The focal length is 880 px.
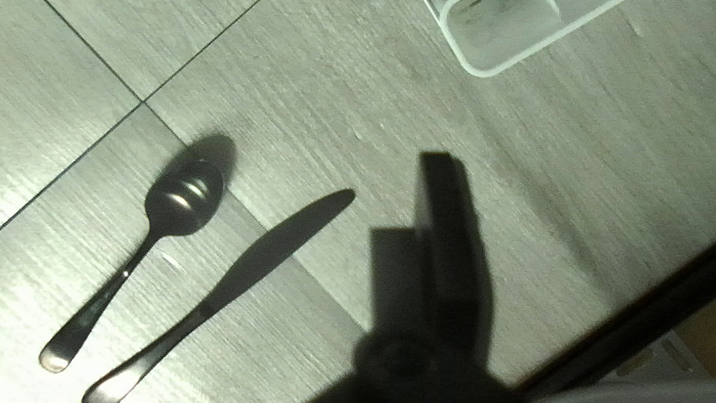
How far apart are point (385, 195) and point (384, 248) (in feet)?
1.413

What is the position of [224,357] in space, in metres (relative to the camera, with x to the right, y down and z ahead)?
(-0.090, 0.105, 0.607)

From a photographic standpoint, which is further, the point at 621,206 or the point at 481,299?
the point at 621,206

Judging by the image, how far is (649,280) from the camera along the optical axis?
0.590 m

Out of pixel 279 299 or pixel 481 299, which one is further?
pixel 279 299

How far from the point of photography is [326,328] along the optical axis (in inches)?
23.65

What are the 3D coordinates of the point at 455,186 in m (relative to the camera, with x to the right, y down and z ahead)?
(0.015, -0.002, 0.136)

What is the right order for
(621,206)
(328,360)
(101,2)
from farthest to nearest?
(328,360), (621,206), (101,2)

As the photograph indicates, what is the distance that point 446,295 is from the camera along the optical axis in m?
0.115

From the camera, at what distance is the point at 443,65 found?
537mm

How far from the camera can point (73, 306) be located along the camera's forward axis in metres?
0.593

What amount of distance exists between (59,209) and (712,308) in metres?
0.430

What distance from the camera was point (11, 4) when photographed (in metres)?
0.521

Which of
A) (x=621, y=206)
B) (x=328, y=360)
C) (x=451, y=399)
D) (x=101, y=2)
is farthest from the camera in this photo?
(x=328, y=360)

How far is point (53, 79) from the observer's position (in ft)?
1.763

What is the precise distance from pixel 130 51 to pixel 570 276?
1.030 ft

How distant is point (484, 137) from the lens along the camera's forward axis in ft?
1.816

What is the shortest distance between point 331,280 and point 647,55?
0.243 meters

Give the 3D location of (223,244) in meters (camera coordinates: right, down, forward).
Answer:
(-0.087, 0.028, 0.577)

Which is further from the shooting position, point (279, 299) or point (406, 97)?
point (279, 299)

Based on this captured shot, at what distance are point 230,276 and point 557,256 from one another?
21.4cm

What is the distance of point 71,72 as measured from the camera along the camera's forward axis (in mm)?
536

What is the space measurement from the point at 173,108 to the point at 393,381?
1.512 ft
